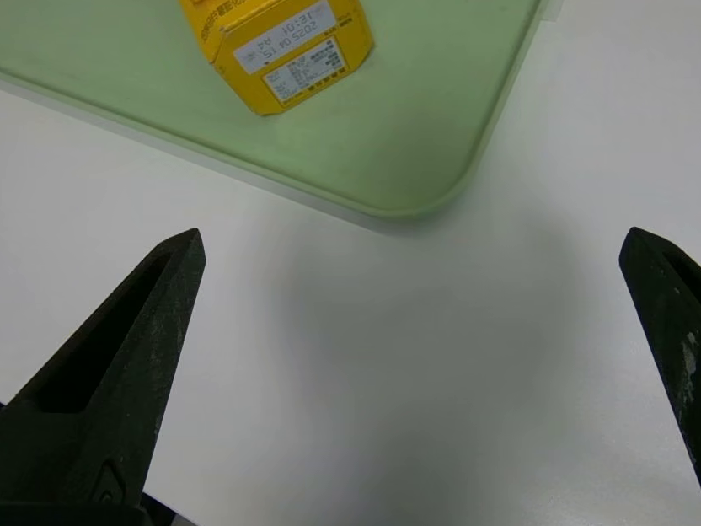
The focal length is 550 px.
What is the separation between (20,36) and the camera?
0.301m

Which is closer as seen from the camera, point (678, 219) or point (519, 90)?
point (678, 219)

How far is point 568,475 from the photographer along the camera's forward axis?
194mm

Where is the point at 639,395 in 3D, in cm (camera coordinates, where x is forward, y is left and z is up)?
(19.3, -10.4, -4.8)

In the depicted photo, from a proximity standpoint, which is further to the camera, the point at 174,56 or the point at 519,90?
the point at 174,56

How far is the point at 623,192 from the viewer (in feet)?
0.687

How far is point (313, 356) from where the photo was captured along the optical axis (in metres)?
0.227

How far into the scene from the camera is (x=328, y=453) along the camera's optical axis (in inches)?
8.55

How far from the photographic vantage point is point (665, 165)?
0.208 metres

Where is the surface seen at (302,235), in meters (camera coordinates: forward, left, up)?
(0.239, 0.020, 0.012)

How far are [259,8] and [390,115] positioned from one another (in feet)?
0.234

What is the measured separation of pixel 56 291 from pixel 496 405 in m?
0.210

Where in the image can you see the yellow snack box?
(278,39)

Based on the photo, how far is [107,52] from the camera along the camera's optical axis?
284mm

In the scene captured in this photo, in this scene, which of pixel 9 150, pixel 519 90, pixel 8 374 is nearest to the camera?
pixel 519 90

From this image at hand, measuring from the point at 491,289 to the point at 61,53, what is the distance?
253mm

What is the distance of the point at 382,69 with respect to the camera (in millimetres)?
244
